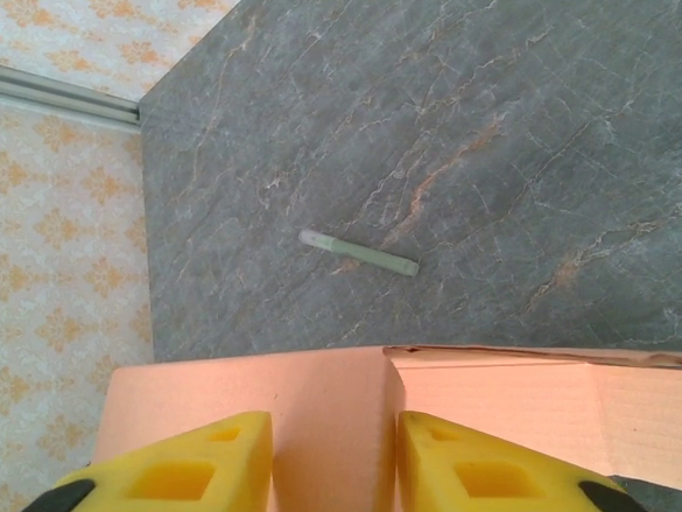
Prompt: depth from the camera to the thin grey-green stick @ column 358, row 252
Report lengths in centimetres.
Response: 35.9

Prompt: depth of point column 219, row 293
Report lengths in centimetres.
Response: 50.8

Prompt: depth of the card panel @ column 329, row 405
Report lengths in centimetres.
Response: 9.0

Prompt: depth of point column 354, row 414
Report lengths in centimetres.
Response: 8.5

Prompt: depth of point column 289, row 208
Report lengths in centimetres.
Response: 42.9

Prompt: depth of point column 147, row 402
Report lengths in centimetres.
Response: 15.3

